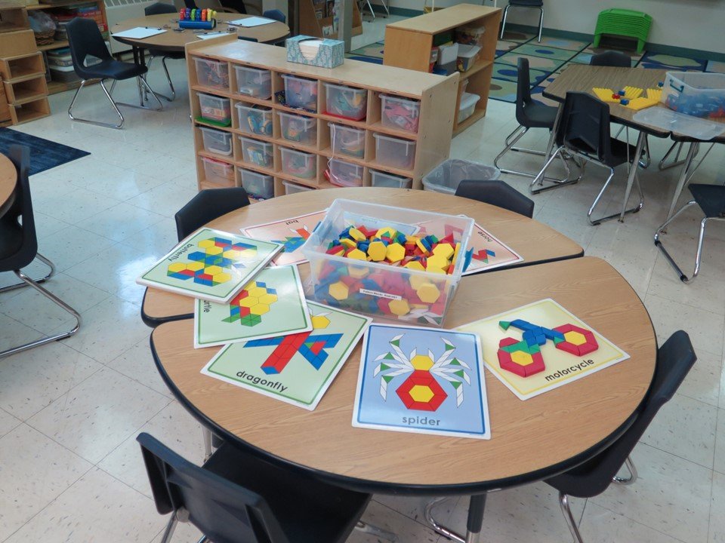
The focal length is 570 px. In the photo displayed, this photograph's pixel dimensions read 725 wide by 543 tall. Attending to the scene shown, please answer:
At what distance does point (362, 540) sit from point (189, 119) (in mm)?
4653

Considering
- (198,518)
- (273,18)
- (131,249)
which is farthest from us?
(273,18)

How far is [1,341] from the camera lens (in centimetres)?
271

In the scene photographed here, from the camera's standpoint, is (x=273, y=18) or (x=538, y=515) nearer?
(x=538, y=515)

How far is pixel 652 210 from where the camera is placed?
4180mm

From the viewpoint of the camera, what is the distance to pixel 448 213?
2328mm

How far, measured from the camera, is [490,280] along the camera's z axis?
1938 millimetres

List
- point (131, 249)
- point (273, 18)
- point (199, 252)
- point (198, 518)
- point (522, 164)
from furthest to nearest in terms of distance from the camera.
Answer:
point (273, 18) > point (522, 164) > point (131, 249) > point (199, 252) > point (198, 518)

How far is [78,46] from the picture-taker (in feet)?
16.8

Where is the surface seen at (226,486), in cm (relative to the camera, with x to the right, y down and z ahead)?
(-28, 44, 117)

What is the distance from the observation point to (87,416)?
7.67ft

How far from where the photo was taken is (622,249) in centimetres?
370

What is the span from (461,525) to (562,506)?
1.28ft

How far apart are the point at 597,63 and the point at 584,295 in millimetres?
3895

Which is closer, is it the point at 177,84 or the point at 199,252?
the point at 199,252

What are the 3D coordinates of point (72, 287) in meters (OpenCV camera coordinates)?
(-1.58, 0.09, 3.10)

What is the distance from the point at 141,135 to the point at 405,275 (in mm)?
4295

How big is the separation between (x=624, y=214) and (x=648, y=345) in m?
2.69

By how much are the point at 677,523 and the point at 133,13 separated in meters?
7.25

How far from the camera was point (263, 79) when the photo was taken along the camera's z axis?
350 cm

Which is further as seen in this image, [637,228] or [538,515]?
[637,228]

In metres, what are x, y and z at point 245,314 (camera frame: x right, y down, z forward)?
(-0.35, 0.13, 1.69)

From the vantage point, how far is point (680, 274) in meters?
3.45
